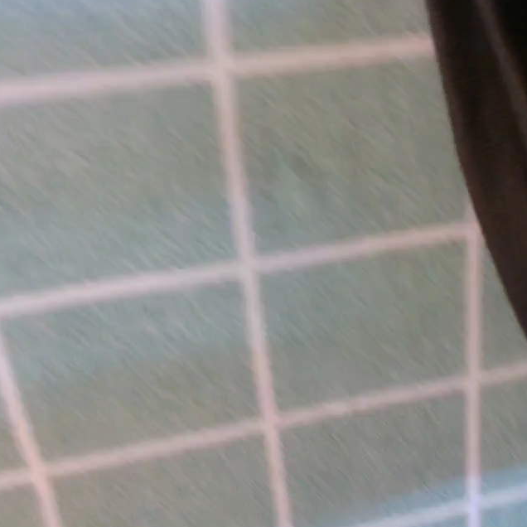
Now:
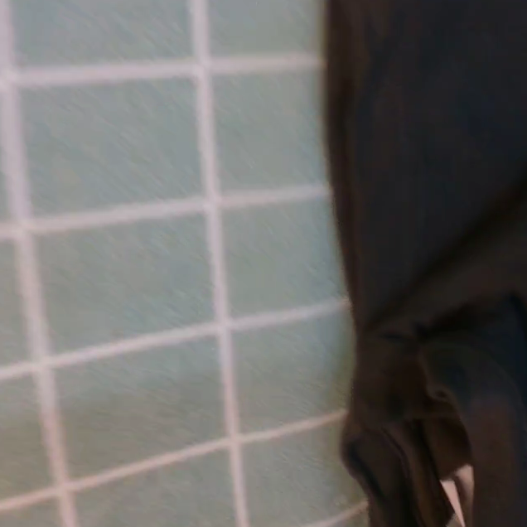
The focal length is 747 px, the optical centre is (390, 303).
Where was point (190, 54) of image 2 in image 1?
out of view
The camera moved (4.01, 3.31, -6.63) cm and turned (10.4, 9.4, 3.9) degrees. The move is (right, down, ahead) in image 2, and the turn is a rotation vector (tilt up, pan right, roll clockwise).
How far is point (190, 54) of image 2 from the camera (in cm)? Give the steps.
Same point in image 1: out of view, so can't triangulate
Estimated depth: about 20.4 cm
